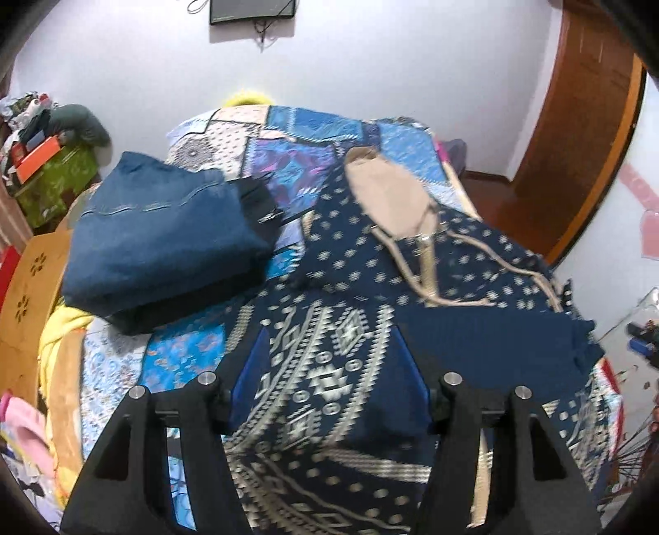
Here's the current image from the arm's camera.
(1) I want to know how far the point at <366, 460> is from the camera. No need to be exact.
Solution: 0.16 m
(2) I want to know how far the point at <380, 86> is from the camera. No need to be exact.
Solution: 1.14 m
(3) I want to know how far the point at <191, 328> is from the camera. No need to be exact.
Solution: 0.29 m
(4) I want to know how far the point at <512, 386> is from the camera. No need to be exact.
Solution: 0.16 m
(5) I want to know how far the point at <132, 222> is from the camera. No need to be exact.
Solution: 0.23 m
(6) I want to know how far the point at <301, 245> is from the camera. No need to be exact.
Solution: 0.34 m
